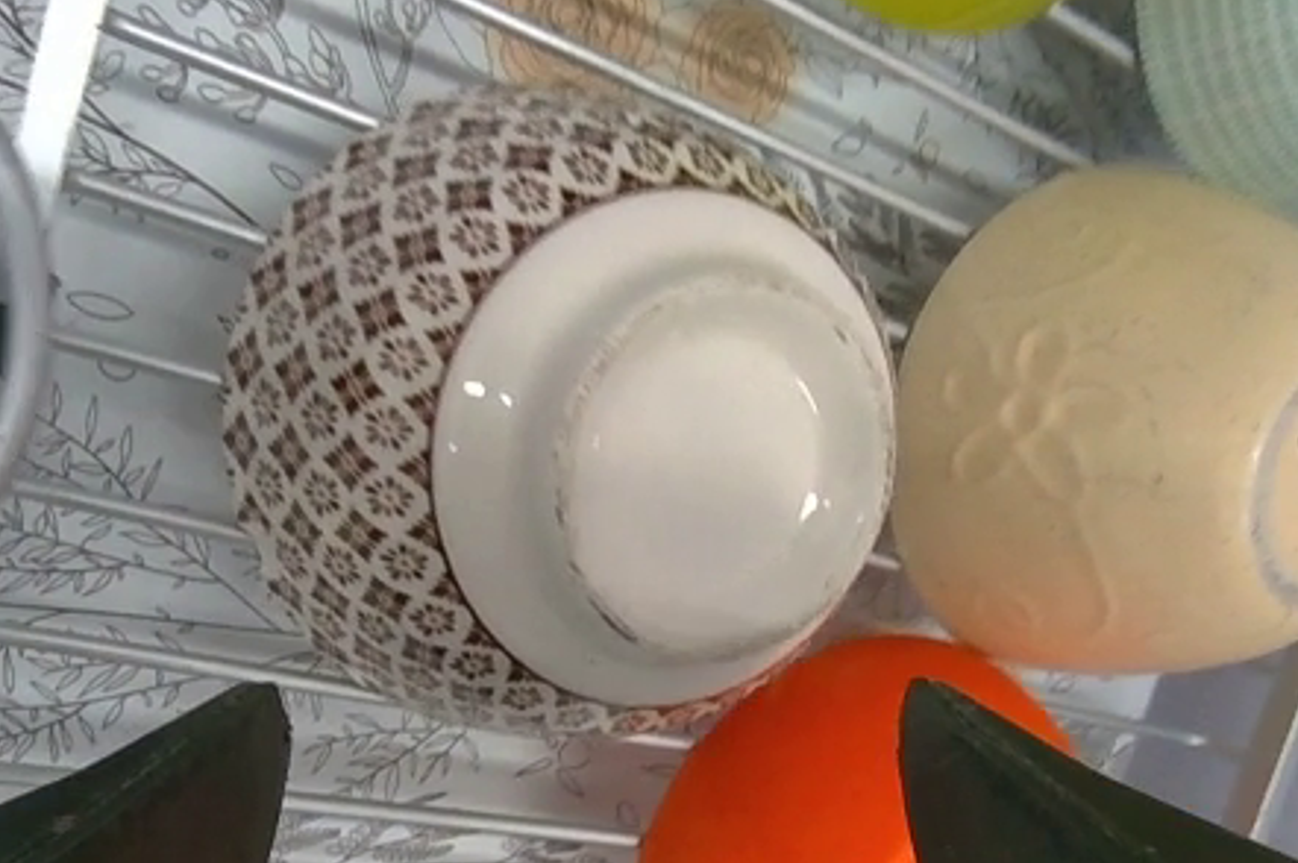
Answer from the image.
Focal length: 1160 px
distance camera the beige bowl at (1170,400)
I need it in millimeters.
200
Can you measure the patterned bowl at (556,421) to the beige bowl at (1170,400)? I need it in millimeters.
120
Confirm or deny: the patterned bowl at (556,421) is wider than 200 millimetres. Return a boolean.
False
